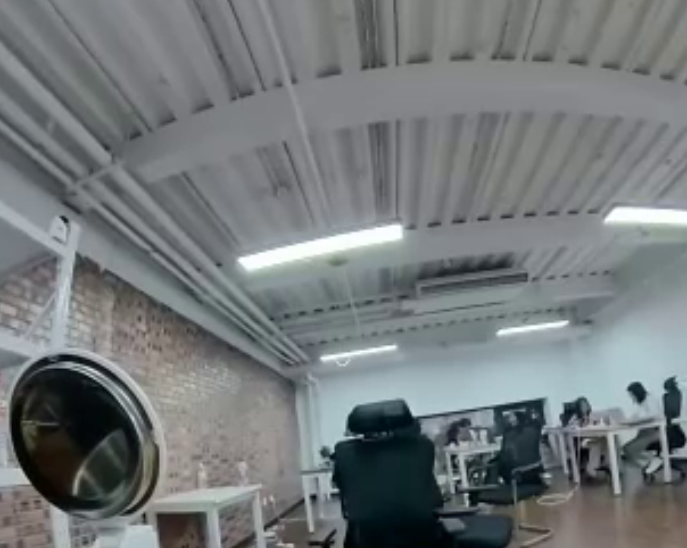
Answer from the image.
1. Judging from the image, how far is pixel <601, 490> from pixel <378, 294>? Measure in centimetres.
358.5 cm.
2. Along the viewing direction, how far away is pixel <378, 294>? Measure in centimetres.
448.1 cm.
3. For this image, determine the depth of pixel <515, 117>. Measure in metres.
2.254 m.
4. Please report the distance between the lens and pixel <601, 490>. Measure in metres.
2.692 m.
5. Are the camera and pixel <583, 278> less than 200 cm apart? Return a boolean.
False
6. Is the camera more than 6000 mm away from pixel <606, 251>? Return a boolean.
False
